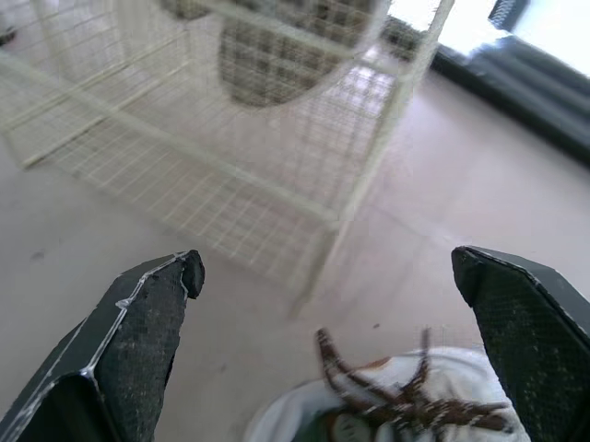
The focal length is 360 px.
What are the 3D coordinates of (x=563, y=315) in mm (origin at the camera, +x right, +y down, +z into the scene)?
(47, 17, 62)

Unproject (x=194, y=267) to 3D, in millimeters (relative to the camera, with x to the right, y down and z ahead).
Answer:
(-27, 13, 100)

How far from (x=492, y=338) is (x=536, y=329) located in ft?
0.06

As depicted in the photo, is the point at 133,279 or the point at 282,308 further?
the point at 282,308

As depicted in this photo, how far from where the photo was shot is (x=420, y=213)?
32.0 centimetres

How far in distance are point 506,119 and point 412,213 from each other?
23.7 centimetres

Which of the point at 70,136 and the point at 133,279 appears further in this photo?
the point at 70,136

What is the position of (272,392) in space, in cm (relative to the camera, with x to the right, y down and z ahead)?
(-1.3, 9.9, 20.7)

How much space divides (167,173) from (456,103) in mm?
360

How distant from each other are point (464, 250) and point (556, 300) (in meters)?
0.03

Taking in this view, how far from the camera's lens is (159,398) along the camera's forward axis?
7.6cm

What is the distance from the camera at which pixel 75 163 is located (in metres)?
0.29

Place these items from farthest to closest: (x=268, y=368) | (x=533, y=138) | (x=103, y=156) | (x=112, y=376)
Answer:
1. (x=533, y=138)
2. (x=103, y=156)
3. (x=268, y=368)
4. (x=112, y=376)

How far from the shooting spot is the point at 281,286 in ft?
0.83

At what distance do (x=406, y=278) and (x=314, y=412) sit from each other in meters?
0.12

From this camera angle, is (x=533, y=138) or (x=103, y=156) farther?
(x=533, y=138)

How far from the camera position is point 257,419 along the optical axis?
7.78 inches

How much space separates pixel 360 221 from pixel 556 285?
9.24 inches

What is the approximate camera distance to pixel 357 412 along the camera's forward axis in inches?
7.63

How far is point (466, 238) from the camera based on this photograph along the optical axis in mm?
309

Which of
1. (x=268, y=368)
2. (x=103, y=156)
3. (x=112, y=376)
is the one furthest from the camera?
(x=103, y=156)

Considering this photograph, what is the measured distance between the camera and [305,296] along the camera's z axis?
251 millimetres

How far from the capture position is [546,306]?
66 millimetres
